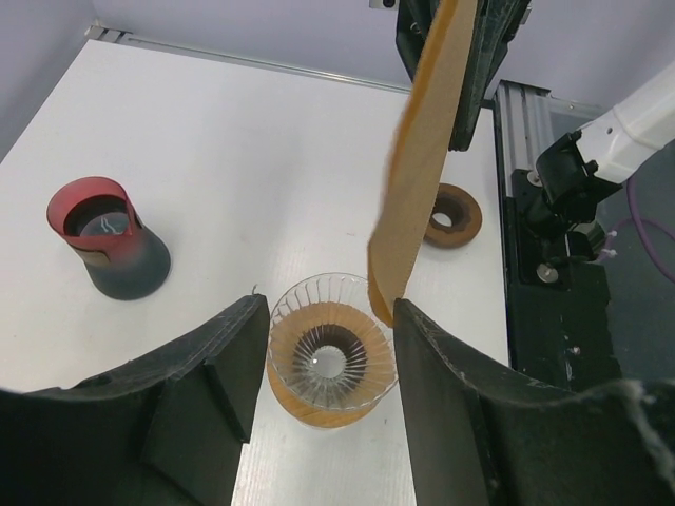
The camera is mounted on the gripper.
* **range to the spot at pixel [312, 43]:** 72 cm
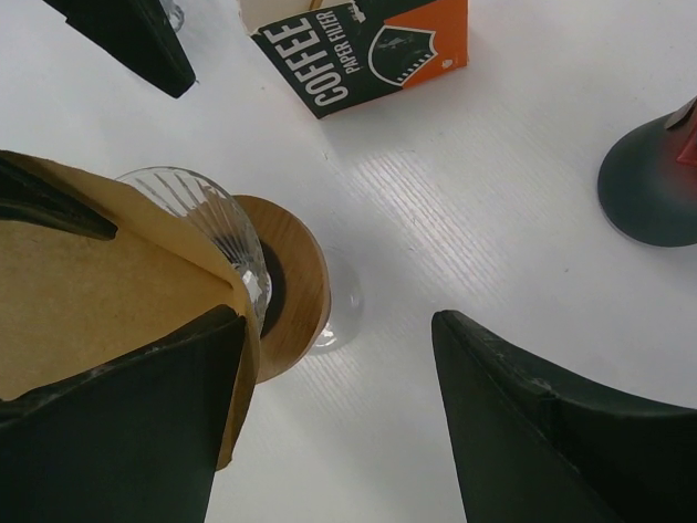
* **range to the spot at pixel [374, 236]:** 36 cm
